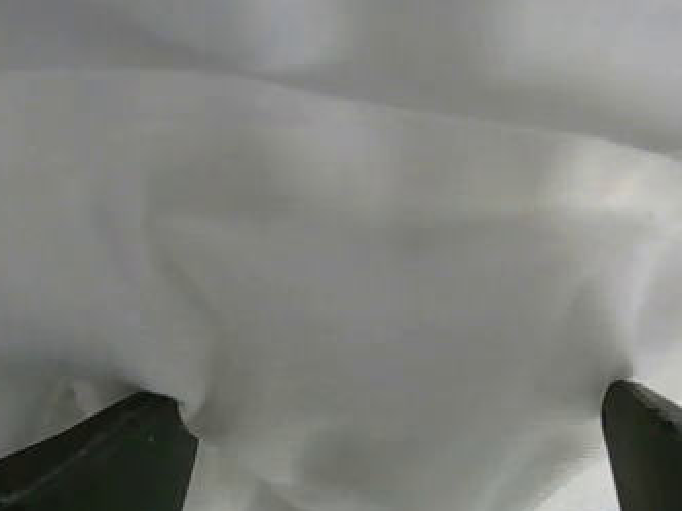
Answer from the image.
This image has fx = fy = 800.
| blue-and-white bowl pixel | No blue-and-white bowl in this image |
| estimated depth of pixel (214, 329) (inches) | 5.5 |
| pixel of the white cloth | (360, 150) |
| spatial distance pixel (101, 56) to pixel (214, 257) (inches) | 1.4 |
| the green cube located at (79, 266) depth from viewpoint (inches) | Not found |
